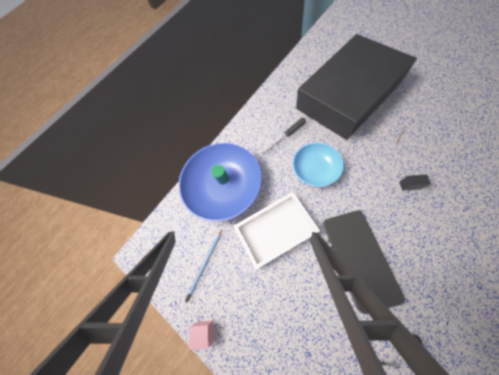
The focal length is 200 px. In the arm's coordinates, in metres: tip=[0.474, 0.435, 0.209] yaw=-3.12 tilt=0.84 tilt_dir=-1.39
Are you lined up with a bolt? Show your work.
Bolt: at (391, 364)
Where the gripper would land if it went straight down: (269, 255)
Gap right in the picture ≈ 0.171 m
Gap up in the picture ≈ -0.152 m
Picture right, in the arm's axes = (cos(yaw), sin(yaw)) = (cos(-3.12), sin(-3.12)) = (-1.000, -0.022)
Picture up, in the arm's axes = (-sin(yaw), cos(yaw)) = (0.022, -1.000)
Move = gap right × picture right + gap up × picture up = 0.171 × (-1.000, -0.022) + (-0.152) × (0.022, -1.000) = (-0.174, 0.148) m
Goal = tip + move = (0.474, 0.435) + (-0.174, 0.148) = (0.300, 0.583) m
Distance to move = √((-0.174)² + 0.148²) = 0.228 m
Lined up (within 0.02 m)? 0.228 ≥ 0.02, so no
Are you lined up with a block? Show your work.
Block: at (201, 335)
Where the gripper would land if it went straight down: (269, 255)
Gap right in the picture ≈ -0.113 m
Gap up in the picture ≈ -0.121 m
Picture right, in the arm's axes = (cos(yaw), sin(yaw)) = (cos(-3.12), sin(-3.12)) = (-1.000, -0.022)
Picture up, in the arm's axes = (-sin(yaw), cos(yaw)) = (0.022, -1.000)
Move = gap right × picture right + gap up × picture up = -0.113 × (-1.000, -0.022) + (-0.121) × (0.022, -1.000) = (0.110, 0.123) m
Goal = tip + move = (0.474, 0.435) + (0.110, 0.123) = (0.584, 0.558) m
Distance to move = √(0.110² + 0.123²) = 0.165 m
Lined up (within 0.02 m)? 0.165 ≥ 0.02, so no
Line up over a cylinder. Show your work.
Cylinder: at (219, 174)
Where the gripper would land if it went straight down: (269, 255)
Gap right in the picture ≈ -0.092 m
Gap up in the picture ≈ 0.152 m
Picture right, in the arm's axes = (cos(yaw), sin(yaw)) = (cos(-3.12), sin(-3.12)) = (-1.000, -0.022)
Picture up, in the arm's axes = (-sin(yaw), cos(yaw)) = (0.022, -1.000)
Move = gap right × picture right + gap up × picture up = -0.092 × (-1.000, -0.022) + 0.152 × (0.022, -1.000) = (0.095, -0.150) m
Goal = tip + move = (0.474, 0.435) + (0.095, -0.150) = (0.569, 0.285) m
Distance to move = √(0.095² + (-0.150)²) = 0.178 m
Lined up already (within 0.02 m)? 0.178 ≥ 0.02, so no
